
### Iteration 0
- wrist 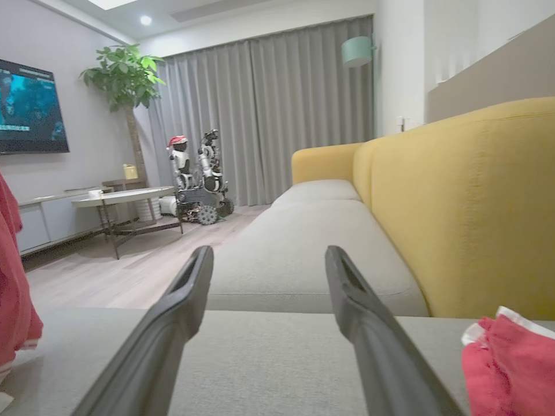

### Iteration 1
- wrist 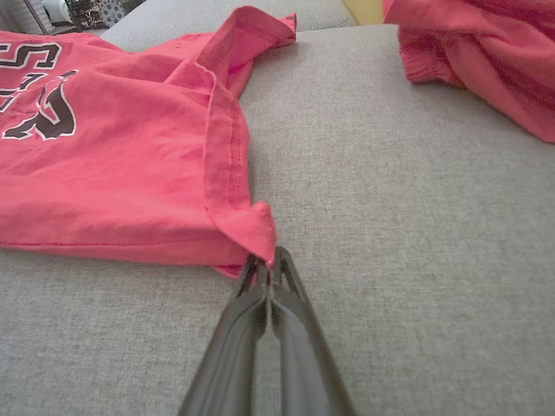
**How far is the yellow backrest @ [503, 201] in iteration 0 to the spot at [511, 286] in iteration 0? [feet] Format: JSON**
{"estimate_ft": 0.5}

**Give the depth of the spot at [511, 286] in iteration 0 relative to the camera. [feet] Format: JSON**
{"estimate_ft": 1.5}

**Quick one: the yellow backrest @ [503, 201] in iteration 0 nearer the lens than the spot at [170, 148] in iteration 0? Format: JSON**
{"estimate": true}

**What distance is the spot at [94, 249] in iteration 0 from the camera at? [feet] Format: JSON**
{"estimate_ft": 7.8}

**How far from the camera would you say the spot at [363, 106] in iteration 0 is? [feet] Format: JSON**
{"estimate_ft": 11.1}

